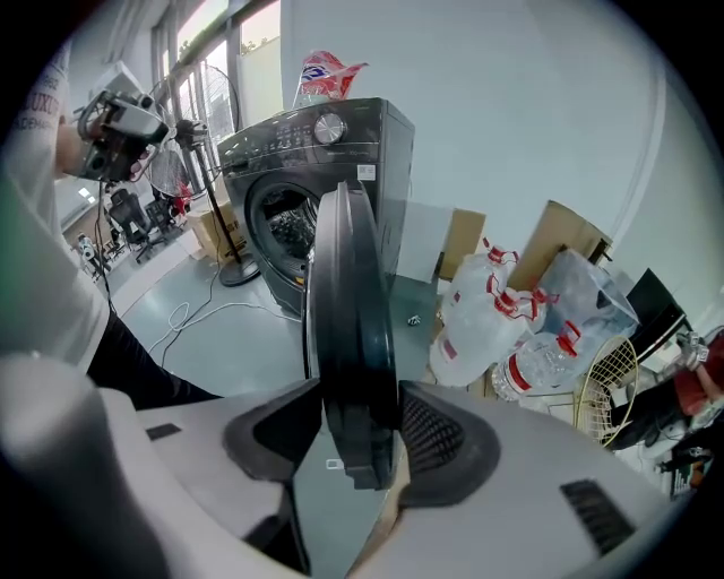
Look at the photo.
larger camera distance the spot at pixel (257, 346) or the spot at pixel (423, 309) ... spot at pixel (423, 309)
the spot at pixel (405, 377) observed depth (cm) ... 69.4
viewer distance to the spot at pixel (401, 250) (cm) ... 99.7
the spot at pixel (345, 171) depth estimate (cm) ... 32.5
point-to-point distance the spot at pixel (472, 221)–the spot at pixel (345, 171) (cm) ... 86.5
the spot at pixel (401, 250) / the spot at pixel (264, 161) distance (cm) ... 81.9
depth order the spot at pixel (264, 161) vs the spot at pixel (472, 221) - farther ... spot at pixel (472, 221)
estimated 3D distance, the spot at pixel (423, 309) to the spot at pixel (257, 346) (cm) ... 93.4
